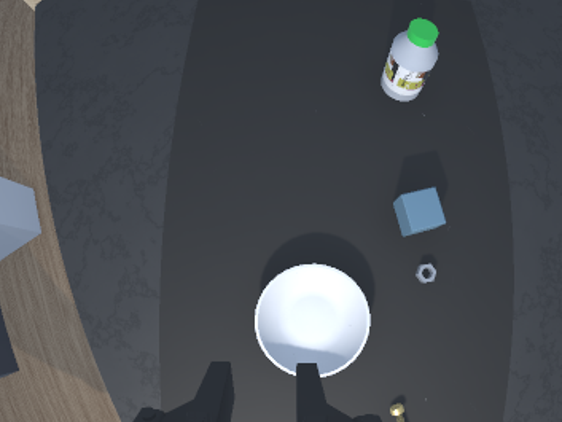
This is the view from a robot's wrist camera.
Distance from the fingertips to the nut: 296 millimeters.
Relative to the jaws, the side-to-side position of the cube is 139 millimeters to the right.
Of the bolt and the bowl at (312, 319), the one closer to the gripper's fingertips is the bowl.
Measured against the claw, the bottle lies right.
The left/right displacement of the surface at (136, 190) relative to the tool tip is 182 millimeters to the left.
